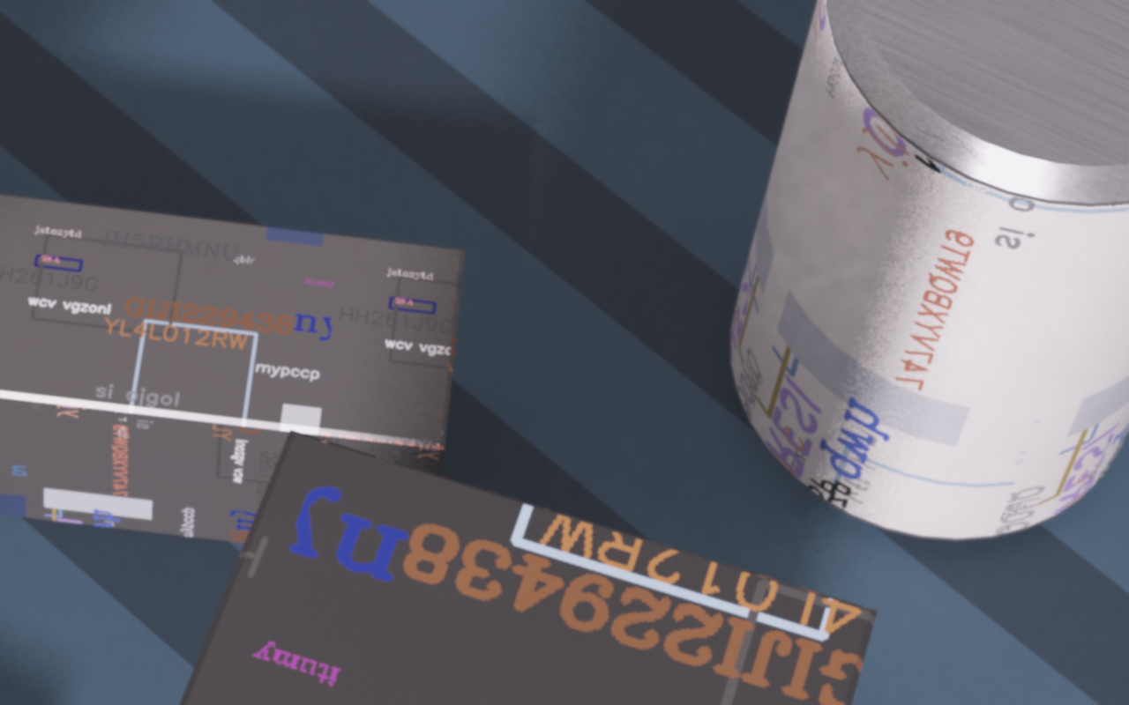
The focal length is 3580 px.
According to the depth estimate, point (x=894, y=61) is 21.7 in from the camera.
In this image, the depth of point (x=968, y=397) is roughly 23.3 in.
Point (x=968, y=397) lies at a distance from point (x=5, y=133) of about 7.5 in.
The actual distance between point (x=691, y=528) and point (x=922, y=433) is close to 2.0 in.
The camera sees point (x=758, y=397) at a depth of 24.8 in.
